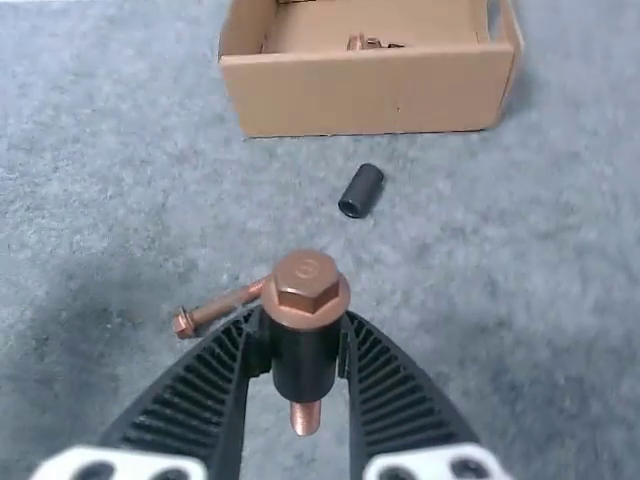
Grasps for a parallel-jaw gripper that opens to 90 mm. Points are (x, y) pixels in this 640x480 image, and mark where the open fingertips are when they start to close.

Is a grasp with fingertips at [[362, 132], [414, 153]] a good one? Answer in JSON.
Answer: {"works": false, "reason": "misses"}

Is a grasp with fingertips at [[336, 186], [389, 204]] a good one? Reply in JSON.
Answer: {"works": true}

